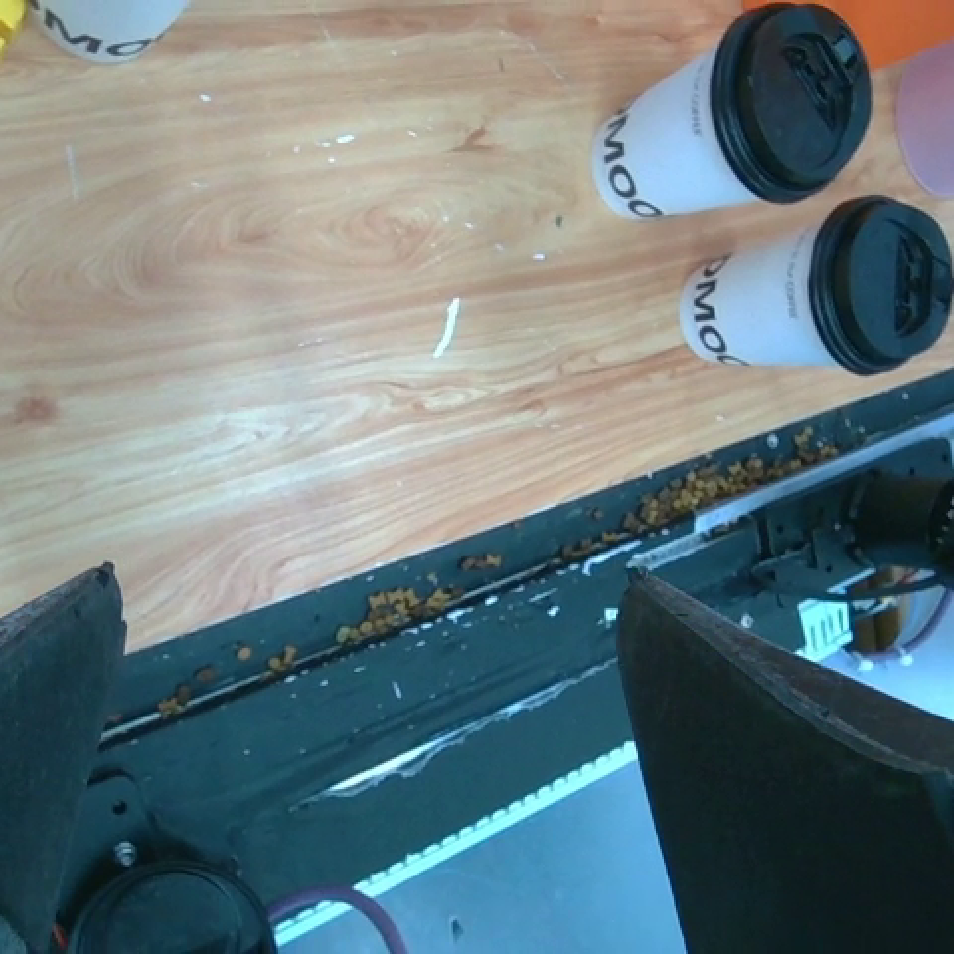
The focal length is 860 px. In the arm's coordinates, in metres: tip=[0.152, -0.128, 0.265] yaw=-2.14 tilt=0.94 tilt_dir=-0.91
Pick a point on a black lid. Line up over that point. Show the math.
Black lid: pixel (792, 78)
Spot straight below the gripper: (128, 510)
Gap right in the image ~ 0.274 m
Gap up in the image ~ 0.200 m
Image right, in the arm's axes = (cos(yaw), sin(yaw)) = (cos(-2.14), sin(-2.14)) = (-0.539, -0.842)
Image up, in the arm's axes = (-sin(yaw), cos(yaw)) = (0.842, -0.539)
Move = gap right * image right + gap up * image up = 0.274 * (-0.539, -0.842) + 0.200 * (0.842, -0.539) = (0.021, -0.339) m
Target = tip + move = (0.152, -0.128) + (0.021, -0.339) = (0.173, -0.467) m
Distance to move = sqrt(0.021**2 + (-0.339)**2) = 0.340 m
Lined up to begin with (within 0.02 m)? 0.340 >= 0.02, so no
